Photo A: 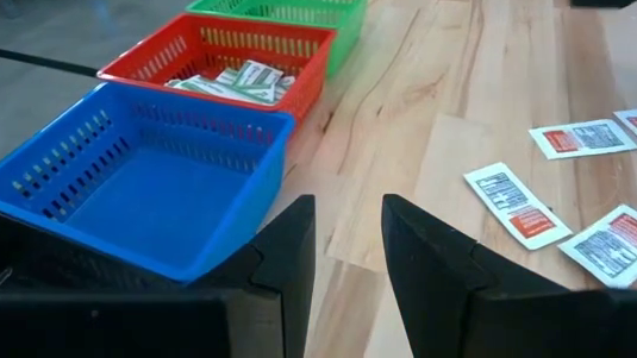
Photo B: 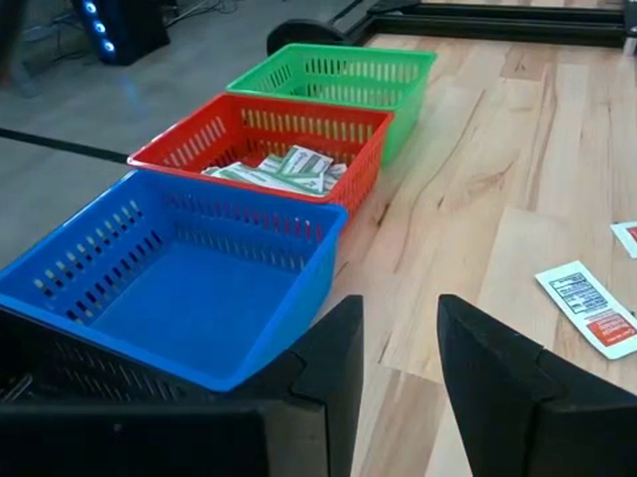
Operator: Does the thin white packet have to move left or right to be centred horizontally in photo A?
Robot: left
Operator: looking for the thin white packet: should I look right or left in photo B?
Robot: right
